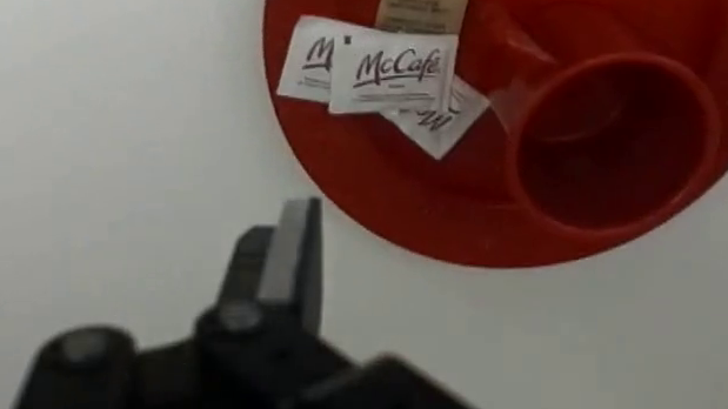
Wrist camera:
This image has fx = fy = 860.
Input: In terms of distance from the camera, does pixel (18,140) exceed pixel (726,344)? (Y/N)
Output: N
Input: Locate a red cup and estimate the distance from the camera (millimetres).
Output: (608,125), 447mm
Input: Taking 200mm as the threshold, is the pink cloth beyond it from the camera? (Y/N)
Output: I don't see a pink cloth.
Input: In this image, is pixel (573,1) over 700mm away from the camera? (Y/N)
Output: N
